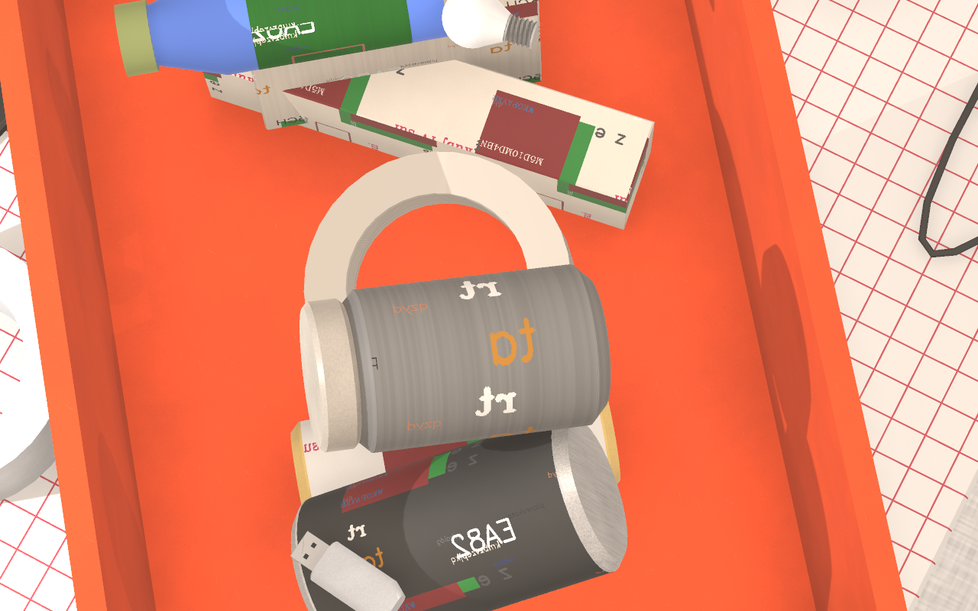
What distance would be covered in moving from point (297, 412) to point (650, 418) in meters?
0.154

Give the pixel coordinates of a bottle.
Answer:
[265, 31]

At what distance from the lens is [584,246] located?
1.216 meters

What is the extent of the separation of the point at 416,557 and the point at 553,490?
6.2 centimetres

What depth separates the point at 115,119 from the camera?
1.234 meters

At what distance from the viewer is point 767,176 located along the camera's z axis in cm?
108.4

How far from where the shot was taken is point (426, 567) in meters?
1.070

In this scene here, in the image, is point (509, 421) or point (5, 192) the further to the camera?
point (5, 192)

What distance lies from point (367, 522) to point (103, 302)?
183mm

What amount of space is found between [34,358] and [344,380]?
0.199m

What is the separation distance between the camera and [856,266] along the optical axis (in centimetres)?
121.5

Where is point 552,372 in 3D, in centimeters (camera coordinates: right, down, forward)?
(2.4, 2.5, 102.9)

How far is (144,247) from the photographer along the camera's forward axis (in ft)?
3.997

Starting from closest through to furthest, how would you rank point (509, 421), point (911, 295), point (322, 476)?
1. point (509, 421)
2. point (322, 476)
3. point (911, 295)

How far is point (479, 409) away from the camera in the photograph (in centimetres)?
103.0

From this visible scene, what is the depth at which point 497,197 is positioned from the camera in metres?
1.129

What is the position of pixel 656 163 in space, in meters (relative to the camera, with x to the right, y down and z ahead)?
(0.075, -0.063, 1.225)

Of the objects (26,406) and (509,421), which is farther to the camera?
(26,406)

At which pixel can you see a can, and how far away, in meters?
(477,522), 1.063 meters
